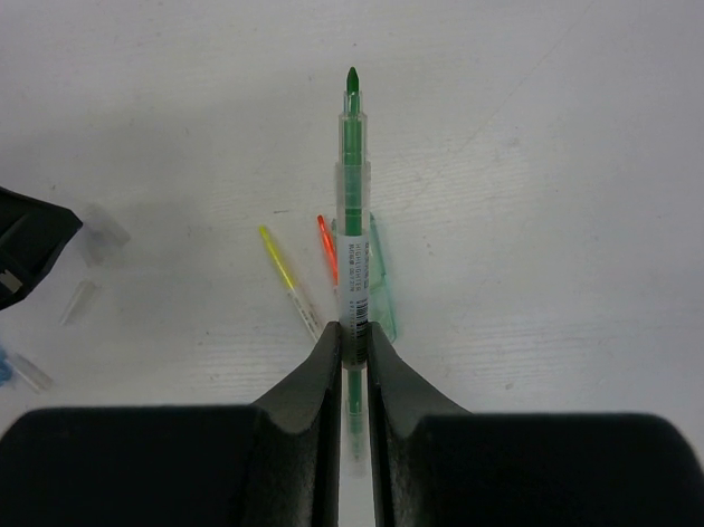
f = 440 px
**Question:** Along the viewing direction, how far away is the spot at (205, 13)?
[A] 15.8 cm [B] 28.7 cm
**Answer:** B

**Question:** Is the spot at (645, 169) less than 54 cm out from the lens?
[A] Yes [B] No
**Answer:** A

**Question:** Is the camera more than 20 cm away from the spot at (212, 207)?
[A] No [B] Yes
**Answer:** B

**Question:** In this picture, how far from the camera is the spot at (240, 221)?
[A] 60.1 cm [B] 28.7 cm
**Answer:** B

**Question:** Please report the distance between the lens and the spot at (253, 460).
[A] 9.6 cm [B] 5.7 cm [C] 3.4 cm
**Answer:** C

